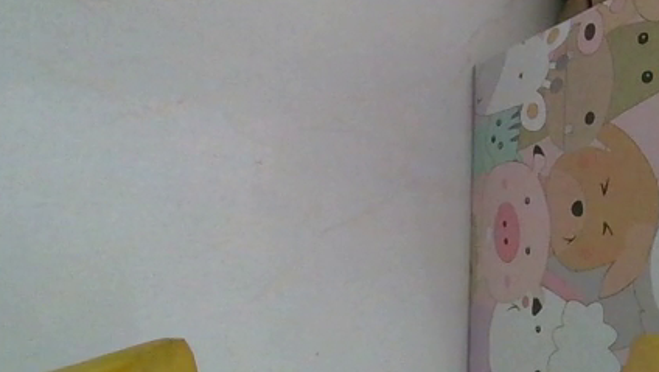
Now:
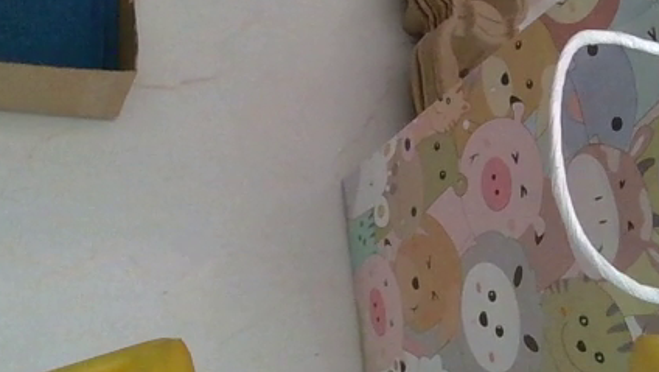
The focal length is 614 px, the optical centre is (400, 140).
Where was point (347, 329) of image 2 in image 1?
[457, 244]
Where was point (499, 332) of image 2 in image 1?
out of view
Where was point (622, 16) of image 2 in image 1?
out of view
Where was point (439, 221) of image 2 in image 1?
[631, 137]
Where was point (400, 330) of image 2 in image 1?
[540, 261]
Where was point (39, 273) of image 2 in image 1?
[114, 109]
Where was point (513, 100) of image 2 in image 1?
out of view
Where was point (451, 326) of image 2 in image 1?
[628, 272]
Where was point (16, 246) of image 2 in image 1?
[89, 70]
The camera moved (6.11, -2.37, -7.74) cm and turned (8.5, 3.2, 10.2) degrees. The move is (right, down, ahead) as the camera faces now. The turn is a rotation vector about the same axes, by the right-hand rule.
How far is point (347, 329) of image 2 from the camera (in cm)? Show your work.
Match in image 1: (457, 244)
Lens distortion: small
With the camera's turn undone = (457, 244) rotated by (-8.5, -3.2, -10.2) degrees = (450, 330)
Disparity in x = 450 - 347 = 103 px
Pixels from centre = 450 - 400 = 50 px
Depth = (focal length * move right - pixels from centre * move ahead) / disparity = (614 * 6.11 - 50 * (-7.74)) / 103 = (3751.54 - (-387)) / 103 = 4138.54 / 103 = 40.2 cm
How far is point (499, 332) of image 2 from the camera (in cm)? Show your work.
Match in image 1: out of view, so can't triangulate
Depth by eye: about 28.3 cm
